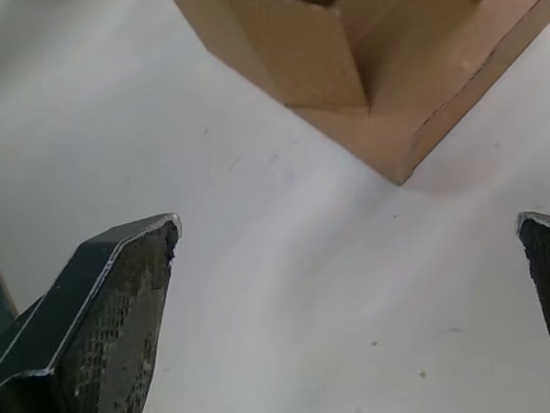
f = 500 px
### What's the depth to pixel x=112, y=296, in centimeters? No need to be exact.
7 cm.

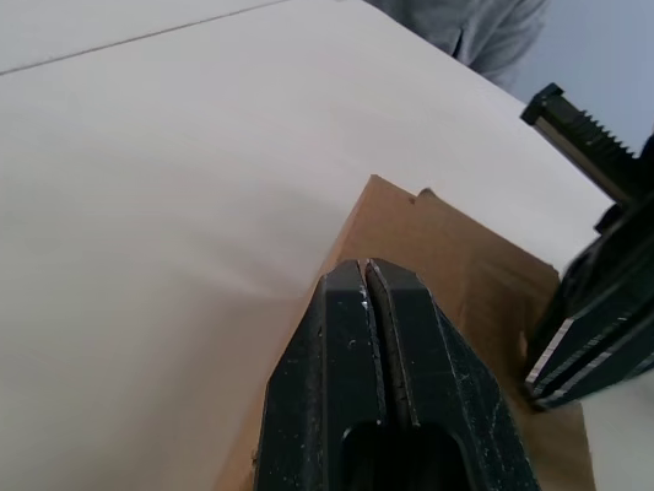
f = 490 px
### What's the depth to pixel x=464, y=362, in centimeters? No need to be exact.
7 cm.

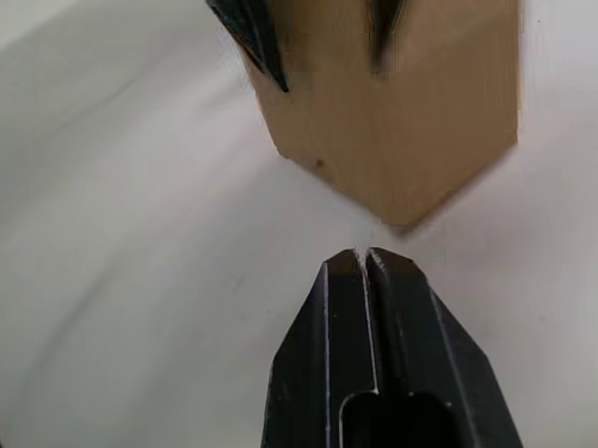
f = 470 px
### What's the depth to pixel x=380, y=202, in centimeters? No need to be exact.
17 cm.

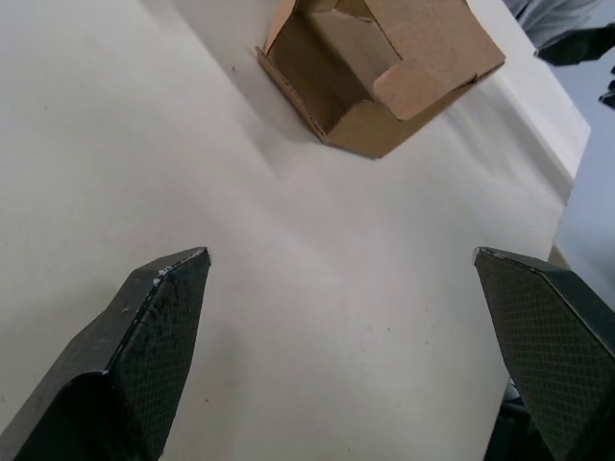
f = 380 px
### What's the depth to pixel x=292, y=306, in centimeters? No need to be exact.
13 cm.

